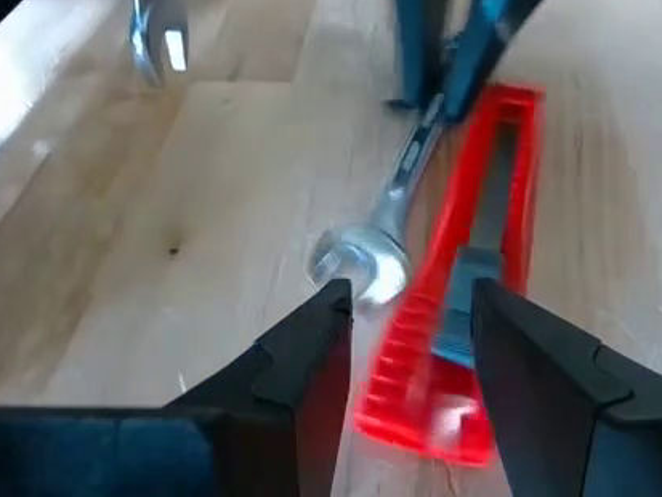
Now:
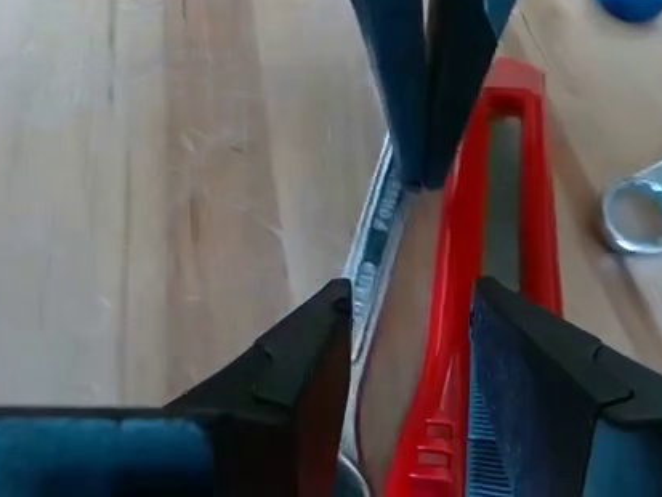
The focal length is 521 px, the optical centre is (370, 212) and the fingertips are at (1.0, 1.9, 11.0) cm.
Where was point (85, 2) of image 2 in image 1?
[377, 15]
